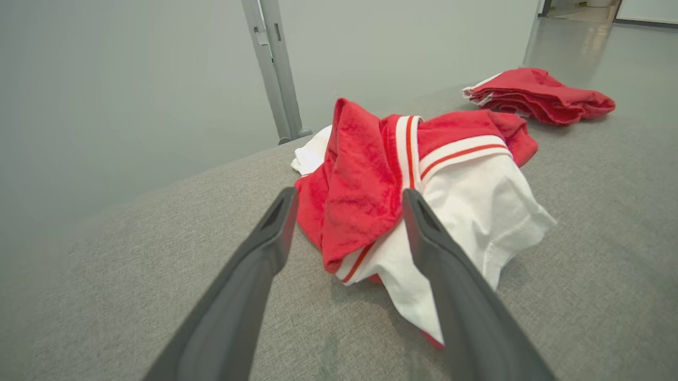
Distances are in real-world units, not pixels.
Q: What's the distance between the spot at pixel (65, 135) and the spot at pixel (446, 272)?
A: Close to 69.7 centimeters.
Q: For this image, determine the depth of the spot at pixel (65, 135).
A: Maybe 47.6 centimeters.
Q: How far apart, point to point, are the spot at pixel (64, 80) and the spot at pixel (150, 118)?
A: 14.5 centimeters or so.
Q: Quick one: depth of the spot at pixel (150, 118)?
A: 53.4 centimeters from the camera.
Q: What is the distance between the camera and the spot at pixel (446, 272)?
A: Looks like 7.3 centimeters.
